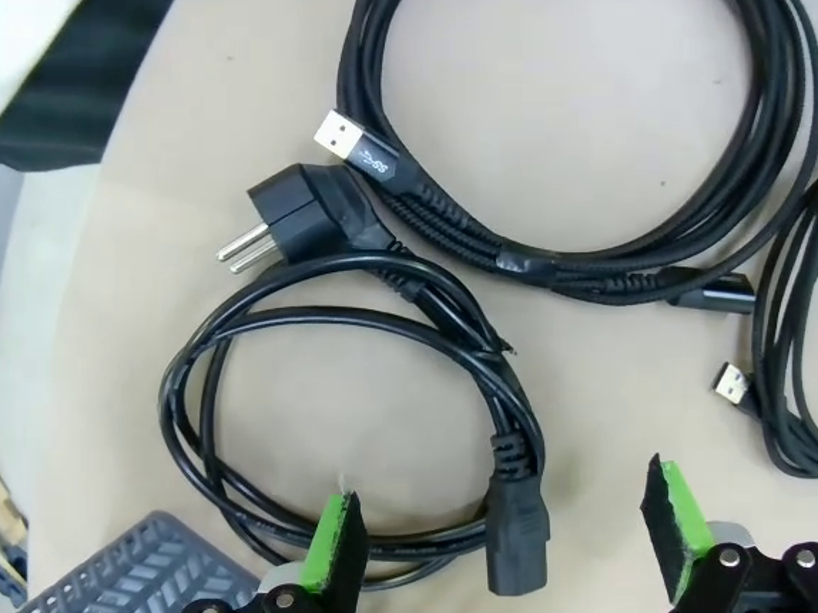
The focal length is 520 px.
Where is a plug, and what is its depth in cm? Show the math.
Location: (315, 210)
Opposite edges: (295, 164), (309, 259)
Apparent size = sqrt((309 - 295)^2 + (259 - 164)^2) = 96 px
Actual size ≈ 3.2 cm
Distance = focal length * actual size / apparent size = 520 * 3.2 / 96 = 17.3 cm
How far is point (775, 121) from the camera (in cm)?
13.1
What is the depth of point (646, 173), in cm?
15.9
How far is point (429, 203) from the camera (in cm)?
16.7
